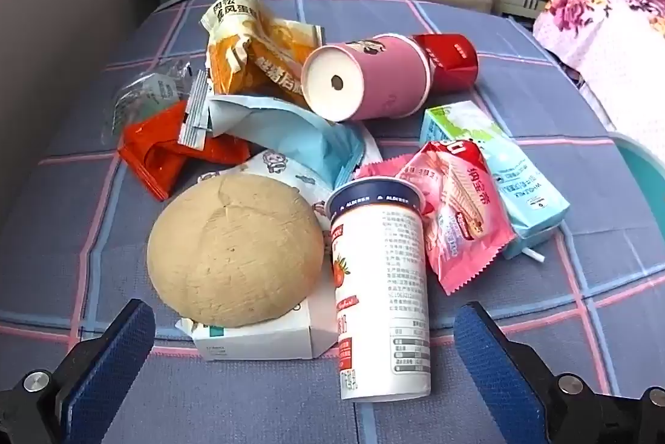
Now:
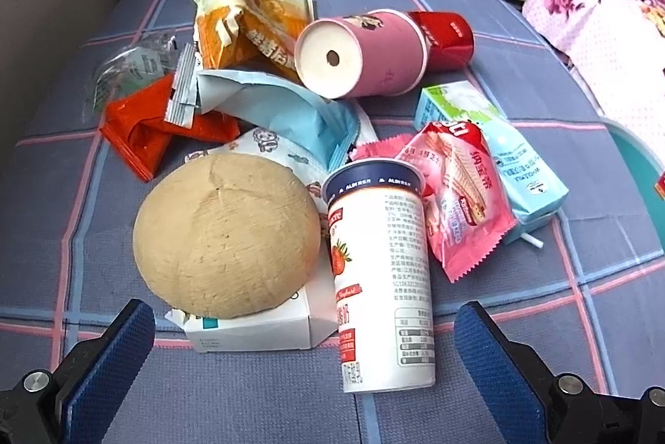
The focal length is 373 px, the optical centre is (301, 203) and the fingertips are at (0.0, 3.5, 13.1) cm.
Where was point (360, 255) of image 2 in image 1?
[358, 269]
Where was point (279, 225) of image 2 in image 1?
[281, 240]
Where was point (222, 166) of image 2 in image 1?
[229, 186]
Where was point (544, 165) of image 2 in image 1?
[545, 180]
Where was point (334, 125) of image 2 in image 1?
[339, 147]
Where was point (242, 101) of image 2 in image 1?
[252, 125]
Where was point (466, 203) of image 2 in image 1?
[463, 218]
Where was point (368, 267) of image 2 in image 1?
[365, 279]
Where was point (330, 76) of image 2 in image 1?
[335, 100]
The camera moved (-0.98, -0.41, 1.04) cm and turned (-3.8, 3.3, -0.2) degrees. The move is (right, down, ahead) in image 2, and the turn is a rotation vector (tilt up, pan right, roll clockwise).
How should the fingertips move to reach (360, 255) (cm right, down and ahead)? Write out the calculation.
Same point in image 1: (358, 269)
Lens distortion: small
Without the rotation = (358, 269) rotated by (3.8, -3.3, 0.2) degrees = (336, 244)
Parallax in x = 336 − 360 = -24 px
Pixels from centre = 336 − 301 = 35 px
Depth = (focal length × move right − pixels from centre × move ahead) / parallax = (373 × (-0.98) − 35 × 1.04) / (-24) = (-365.54 − 36.4) / (-24) = -401.94 / (-24) = 16.7 cm
Right of the camera = (x − centre x) × depth / focal length = (360 − 301) × 16.7 / 373 = 2.6 cm
Down from the camera = (y − centre y) × depth / focal length = (255 − 203) × 16.7 / 373 = 2.3 cm
Offset = (right, down, depth) − fingertips = (2.6, 2.3, 16.7) − (0.0, 3.5, 13.1) = (2.6, -1.2, 3.6) cm
Between the fingers? no
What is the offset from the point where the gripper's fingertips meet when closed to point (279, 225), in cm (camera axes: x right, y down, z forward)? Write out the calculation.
Same point in image 1: (281, 240)
Lens distortion: small
Without the rotation = (281, 240) rotated by (3.8, -3.3, 0.2) degrees = (259, 215)
Parallax in x = 259 − 279 = -20 px
Pixels from centre = 259 − 301 = -42 px
Depth = (focal length × move right − pixels from centre × move ahead) / parallax = (373 × (-0.98) − (-42) × 1.04) / (-20) = (-365.54 − (-43.68)) / (-20) = -321.86 / (-20) = 16.1 cm
Right of the camera = (x − centre x) × depth / focal length = (279 − 301) × 16.1 / 373 = -0.9 cm
Down from the camera = (y − centre y) × depth / focal length = (225 − 203) × 16.1 / 373 = 0.9 cm
Offset = (right, down, depth) − fingertips = (-0.9, 0.9, 16.1) − (0.0, 3.5, 13.1) = (-0.9, -2.6, 3.0) cm
Between the fingers? no
